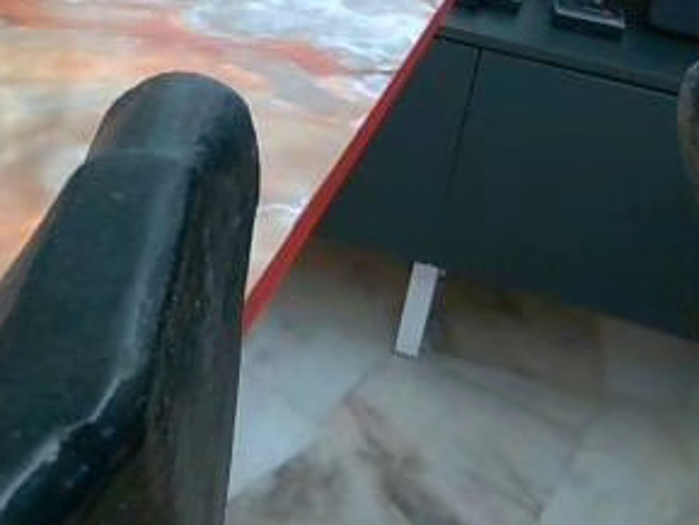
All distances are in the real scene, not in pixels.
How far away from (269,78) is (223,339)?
0.470m

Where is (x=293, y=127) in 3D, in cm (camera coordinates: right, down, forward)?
(-2.8, -6.8, 48.5)

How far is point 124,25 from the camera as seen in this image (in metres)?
0.573

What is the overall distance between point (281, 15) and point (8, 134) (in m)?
0.256

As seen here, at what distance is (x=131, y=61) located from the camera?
52.6 cm

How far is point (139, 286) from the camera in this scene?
0.063 meters

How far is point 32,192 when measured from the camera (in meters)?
0.388

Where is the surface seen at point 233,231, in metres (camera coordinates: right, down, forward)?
(-0.010, -0.003, 0.084)

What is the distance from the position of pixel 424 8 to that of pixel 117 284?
67.5 centimetres

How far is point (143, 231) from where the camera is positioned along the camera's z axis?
67 millimetres

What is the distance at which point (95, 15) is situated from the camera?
0.577m

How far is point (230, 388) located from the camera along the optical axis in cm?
8.2

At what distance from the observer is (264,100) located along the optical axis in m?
0.510

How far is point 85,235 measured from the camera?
0.067m

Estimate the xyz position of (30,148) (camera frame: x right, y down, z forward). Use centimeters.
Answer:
(-13.8, -4.9, 41.9)
